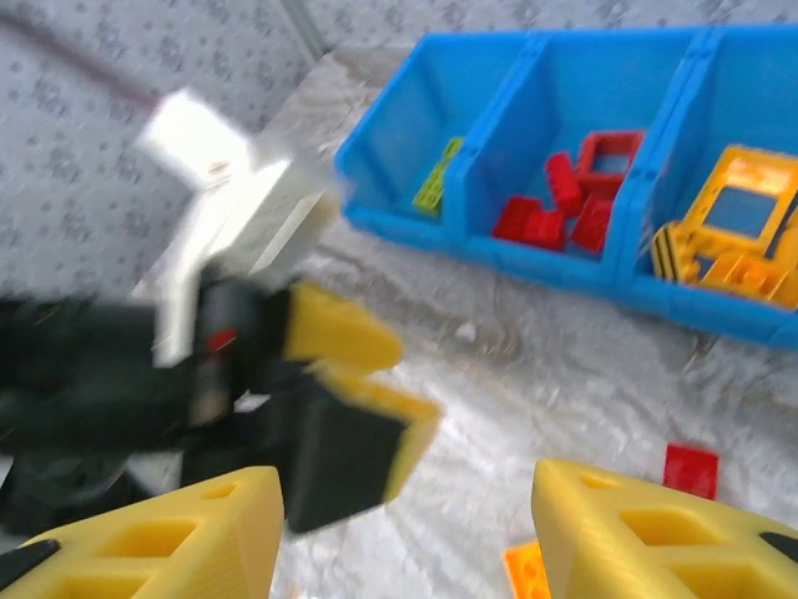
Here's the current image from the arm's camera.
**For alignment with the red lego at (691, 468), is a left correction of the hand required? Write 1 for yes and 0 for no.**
0

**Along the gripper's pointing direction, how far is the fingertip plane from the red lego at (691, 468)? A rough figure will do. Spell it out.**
eighteen centimetres

